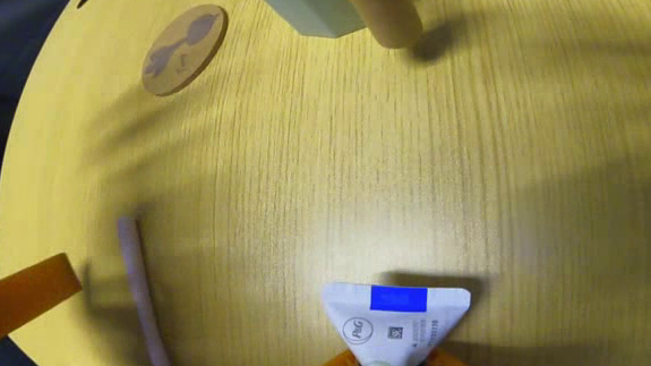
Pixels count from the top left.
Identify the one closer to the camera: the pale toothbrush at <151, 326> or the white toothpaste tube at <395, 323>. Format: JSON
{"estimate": "white toothpaste tube"}
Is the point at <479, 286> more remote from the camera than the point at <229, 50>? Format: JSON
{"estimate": false}
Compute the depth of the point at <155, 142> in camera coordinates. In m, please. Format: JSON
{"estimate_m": 0.206}
